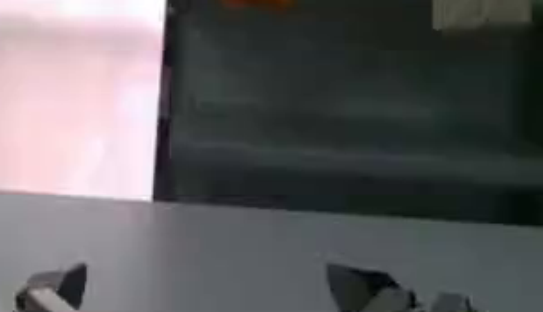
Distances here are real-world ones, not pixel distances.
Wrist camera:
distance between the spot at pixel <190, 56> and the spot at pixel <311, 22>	0.32 m.
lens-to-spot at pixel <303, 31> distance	1.54 m.
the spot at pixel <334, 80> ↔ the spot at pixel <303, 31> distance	0.15 m.
